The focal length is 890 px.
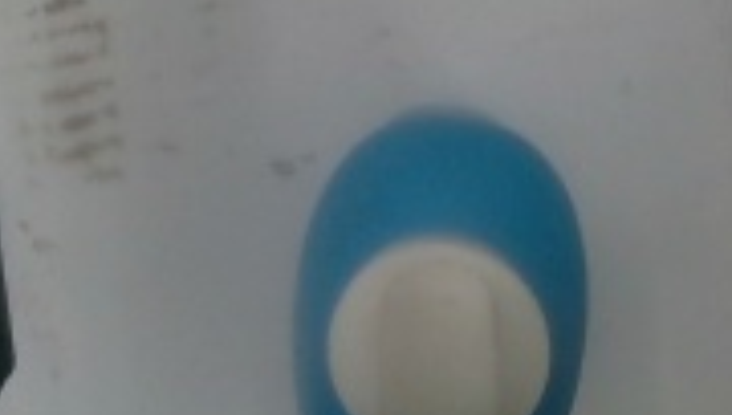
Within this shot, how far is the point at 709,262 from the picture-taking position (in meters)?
0.32

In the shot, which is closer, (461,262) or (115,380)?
(461,262)

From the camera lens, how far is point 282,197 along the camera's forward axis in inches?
12.72

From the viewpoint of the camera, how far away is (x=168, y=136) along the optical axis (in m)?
0.32

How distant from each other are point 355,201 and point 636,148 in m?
0.18

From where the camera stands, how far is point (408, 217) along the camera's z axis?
148 millimetres

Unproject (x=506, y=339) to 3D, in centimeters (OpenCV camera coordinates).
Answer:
(2.0, 1.9, 13.0)

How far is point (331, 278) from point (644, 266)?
0.20 metres

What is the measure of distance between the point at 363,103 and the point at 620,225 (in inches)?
3.92

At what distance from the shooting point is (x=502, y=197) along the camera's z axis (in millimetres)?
152

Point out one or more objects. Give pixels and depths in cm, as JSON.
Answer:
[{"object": "smooth blue plastic bottle", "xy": [441, 323], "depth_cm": 12.8}]

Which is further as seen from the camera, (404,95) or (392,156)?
(404,95)

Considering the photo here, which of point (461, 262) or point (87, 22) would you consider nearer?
point (461, 262)

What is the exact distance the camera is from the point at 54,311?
0.33 metres

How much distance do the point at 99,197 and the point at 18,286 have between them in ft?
0.16

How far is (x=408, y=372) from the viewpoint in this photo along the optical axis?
12.9 cm

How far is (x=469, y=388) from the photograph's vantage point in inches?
5.12

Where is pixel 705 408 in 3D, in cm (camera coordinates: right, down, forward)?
(11.8, 7.0, 32.1)
